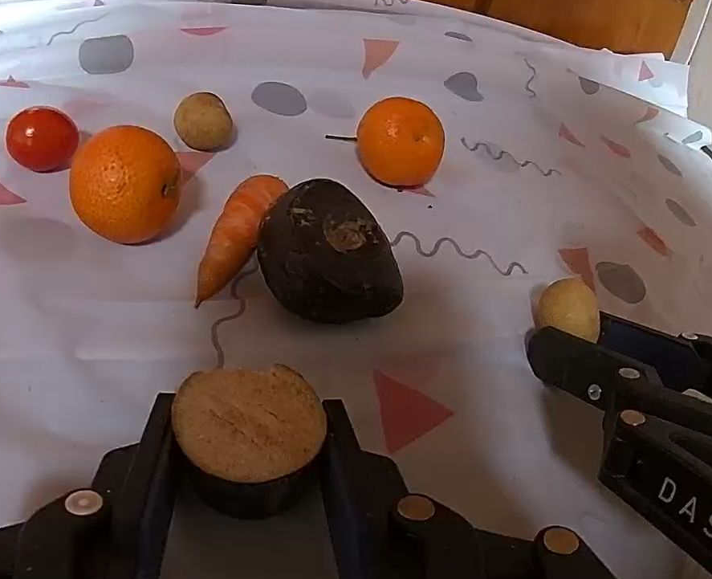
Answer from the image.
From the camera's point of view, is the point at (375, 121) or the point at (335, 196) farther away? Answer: the point at (375, 121)
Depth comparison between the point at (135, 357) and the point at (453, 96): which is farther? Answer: the point at (453, 96)
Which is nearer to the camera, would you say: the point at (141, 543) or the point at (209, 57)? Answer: the point at (141, 543)
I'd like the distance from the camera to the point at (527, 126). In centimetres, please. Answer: 31.8 cm
